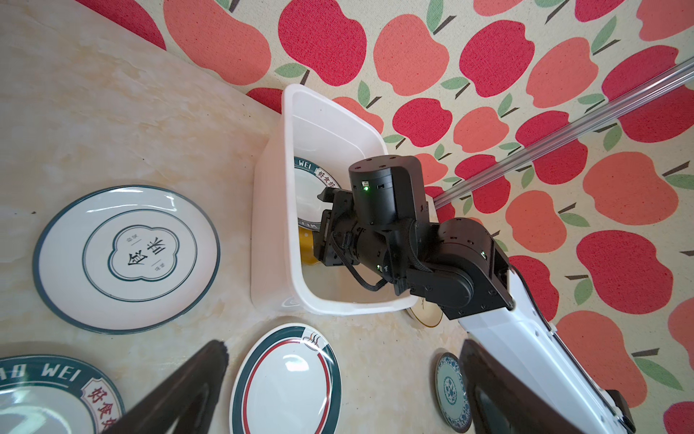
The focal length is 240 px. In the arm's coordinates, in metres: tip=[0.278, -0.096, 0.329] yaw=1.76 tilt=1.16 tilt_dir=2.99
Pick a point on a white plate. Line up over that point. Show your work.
White plate: pixel (59, 396)
Spot straight below the gripper: (186, 374)
Error right in the picture ≈ -0.106 m
Error up in the picture ≈ -0.018 m
Picture right, in the arm's axes = (cos(yaw), sin(yaw)) = (cos(1.76), sin(1.76)) = (-0.188, 0.982)
Picture up, in the arm's axes = (-sin(yaw), cos(yaw)) = (-0.982, -0.188)
Move = error right * picture right + error up * picture up = -0.106 * (-0.188, 0.982) + (-0.018) * (-0.982, -0.188) = (0.038, -0.101) m
Target = tip + move = (0.278, -0.096) + (0.038, -0.101) = (0.316, -0.197) m
Length of the move = sqrt(0.038^2 + (-0.101)^2) = 0.108 m
Lined up to begin with (within 0.02 m)? 0.108 >= 0.02, so no
